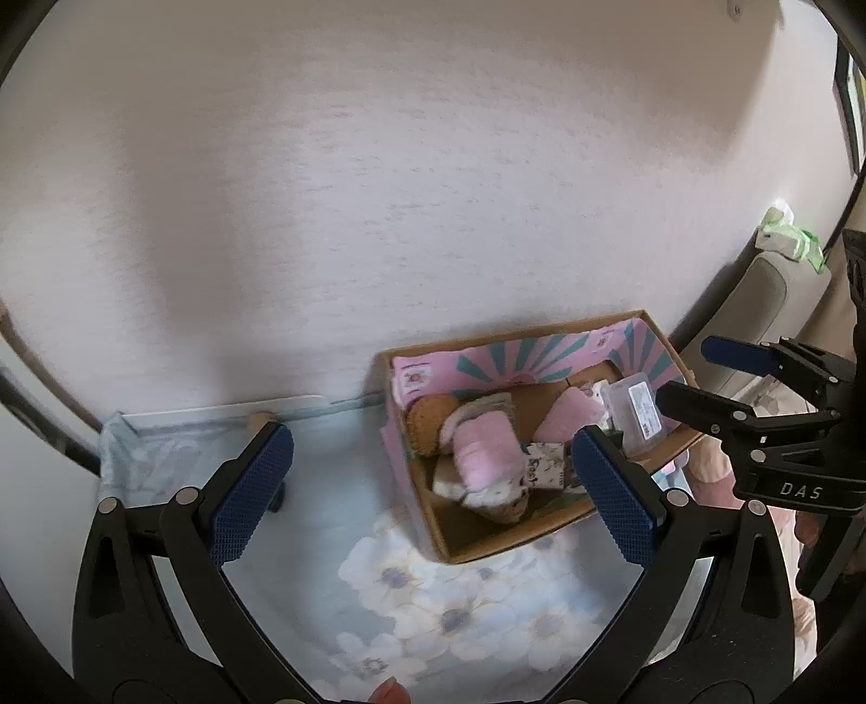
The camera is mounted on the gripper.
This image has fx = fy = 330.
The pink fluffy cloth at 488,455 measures 5.9 cm across.
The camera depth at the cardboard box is 33.2 cm.
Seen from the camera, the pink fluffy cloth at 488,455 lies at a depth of 27.3 cm.
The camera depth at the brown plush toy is 31.7 cm.
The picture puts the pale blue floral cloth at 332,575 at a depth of 22.6 cm.
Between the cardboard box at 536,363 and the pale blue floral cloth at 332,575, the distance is 28.4 cm.
